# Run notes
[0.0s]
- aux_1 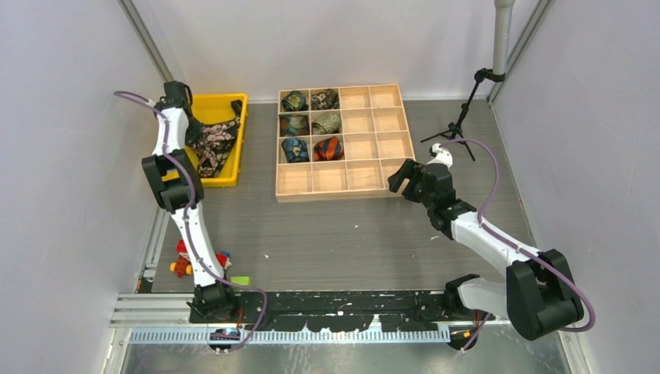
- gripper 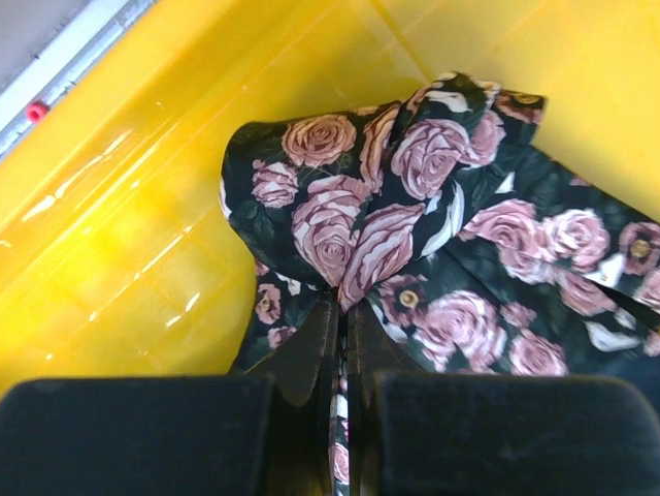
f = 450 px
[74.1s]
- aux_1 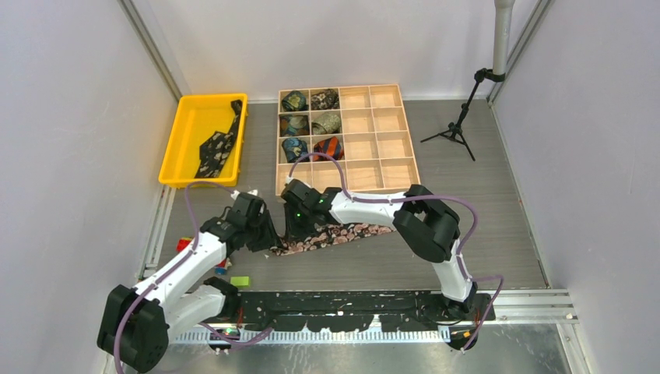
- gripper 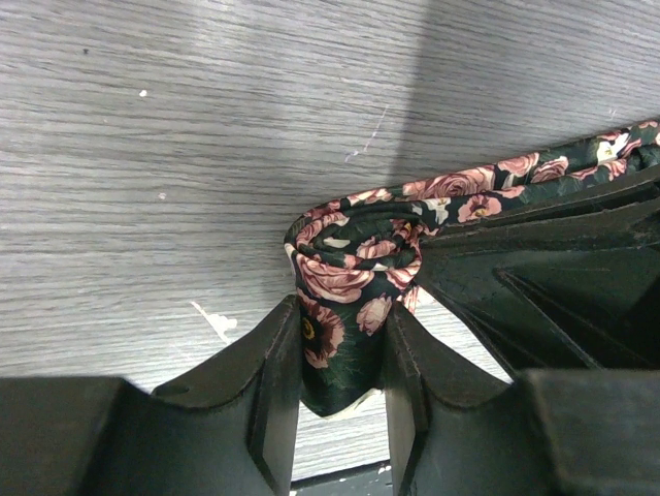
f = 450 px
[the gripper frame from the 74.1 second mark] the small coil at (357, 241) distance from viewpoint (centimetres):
13.1
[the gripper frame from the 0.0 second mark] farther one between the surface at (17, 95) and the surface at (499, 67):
surface at (17, 95)
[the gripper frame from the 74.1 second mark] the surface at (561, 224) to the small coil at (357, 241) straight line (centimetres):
5.5
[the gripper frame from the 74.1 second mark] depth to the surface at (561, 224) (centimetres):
11.2
